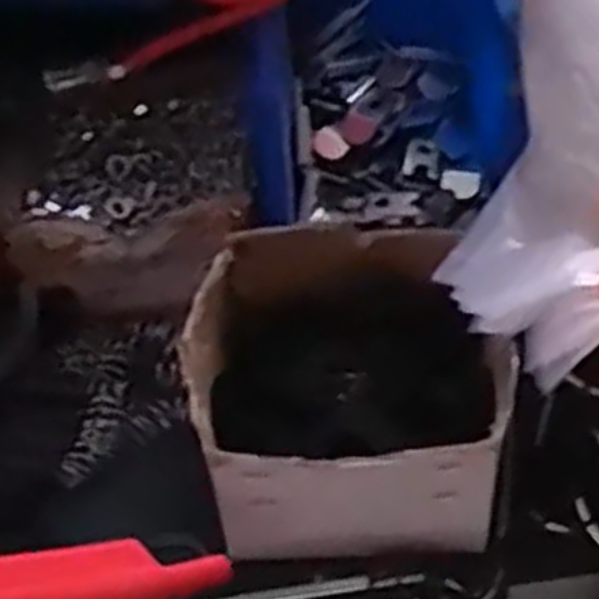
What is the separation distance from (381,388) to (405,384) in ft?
0.036

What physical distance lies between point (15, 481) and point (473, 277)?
23.9 cm

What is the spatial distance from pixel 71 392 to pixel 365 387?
6.15 inches

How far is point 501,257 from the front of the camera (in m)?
0.494

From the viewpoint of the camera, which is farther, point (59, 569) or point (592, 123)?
point (592, 123)

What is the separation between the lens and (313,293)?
542 mm

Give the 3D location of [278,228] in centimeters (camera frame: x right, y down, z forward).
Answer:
(-1.0, -3.5, 55.7)

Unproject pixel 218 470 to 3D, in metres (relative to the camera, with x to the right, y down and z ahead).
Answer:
(-0.033, 0.071, 0.450)

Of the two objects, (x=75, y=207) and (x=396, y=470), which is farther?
(x=75, y=207)

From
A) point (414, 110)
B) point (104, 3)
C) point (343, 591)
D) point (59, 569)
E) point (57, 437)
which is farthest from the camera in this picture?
point (414, 110)

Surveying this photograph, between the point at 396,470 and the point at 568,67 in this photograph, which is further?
the point at 568,67

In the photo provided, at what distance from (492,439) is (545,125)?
0.156 metres

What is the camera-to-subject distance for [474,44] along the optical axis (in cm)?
70.9

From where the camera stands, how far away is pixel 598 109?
1.552ft

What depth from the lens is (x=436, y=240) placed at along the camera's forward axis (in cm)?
52.8

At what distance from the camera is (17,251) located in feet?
1.885

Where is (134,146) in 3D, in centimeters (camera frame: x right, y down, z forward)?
(-10.0, -9.2, 68.0)

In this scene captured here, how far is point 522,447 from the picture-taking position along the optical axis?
0.527 metres

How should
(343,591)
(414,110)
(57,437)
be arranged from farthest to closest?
1. (414,110)
2. (57,437)
3. (343,591)

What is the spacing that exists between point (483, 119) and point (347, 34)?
106mm

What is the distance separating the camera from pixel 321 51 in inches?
27.71

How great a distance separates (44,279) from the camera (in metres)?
0.591

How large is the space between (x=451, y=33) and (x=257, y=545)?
1.246 feet
